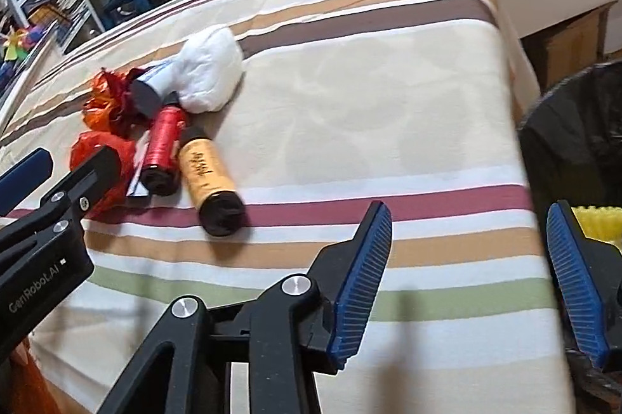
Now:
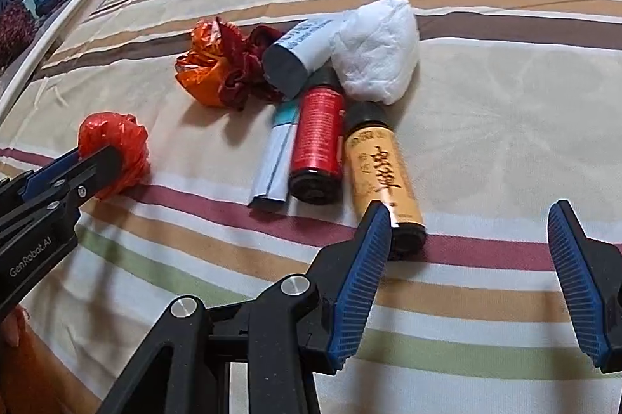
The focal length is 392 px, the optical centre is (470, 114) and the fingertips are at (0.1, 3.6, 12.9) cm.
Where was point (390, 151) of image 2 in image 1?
[207, 145]
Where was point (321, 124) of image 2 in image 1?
[163, 133]
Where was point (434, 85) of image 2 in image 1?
[252, 90]
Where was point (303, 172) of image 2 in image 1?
[146, 168]
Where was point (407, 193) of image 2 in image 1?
[219, 176]
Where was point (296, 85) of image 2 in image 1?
[155, 110]
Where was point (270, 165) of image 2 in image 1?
[137, 171]
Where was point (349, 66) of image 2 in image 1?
[181, 85]
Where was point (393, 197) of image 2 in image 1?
[205, 180]
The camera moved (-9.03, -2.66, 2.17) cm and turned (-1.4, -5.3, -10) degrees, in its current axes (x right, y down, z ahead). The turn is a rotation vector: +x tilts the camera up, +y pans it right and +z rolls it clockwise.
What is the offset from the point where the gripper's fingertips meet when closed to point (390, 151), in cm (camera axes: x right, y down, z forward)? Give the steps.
Match in image 1: (207, 145)
Lens distortion: too large to triangulate
Depth by eye ~ 15.4 cm
Right of the camera = (x - centre x) * depth / focal length = (390 - 470) * 15.4 / 392 = -3.1 cm
Down from the camera = (y - centre y) * depth / focal length = (151 - 114) * 15.4 / 392 = 1.5 cm
From the fingertips = (right, down, depth) - fingertips = (-3.1, 1.5, 15.4) - (0.1, 3.6, 12.9) = (-3.2, -2.1, 2.5) cm
Is that point where the fingertips would close? no
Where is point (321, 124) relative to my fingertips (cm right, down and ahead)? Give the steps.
Match in image 1: (163, 133)
Lens distortion: too large to triangulate
Depth by eye ~ 16.2 cm
Right of the camera ~ -6.5 cm
Down from the camera ~ 0.4 cm
From the fingertips = (right, down, depth) - fingertips = (-6.5, 0.4, 16.2) - (0.1, 3.6, 12.9) = (-6.6, -3.2, 3.3) cm
Is that point where the fingertips would close? no
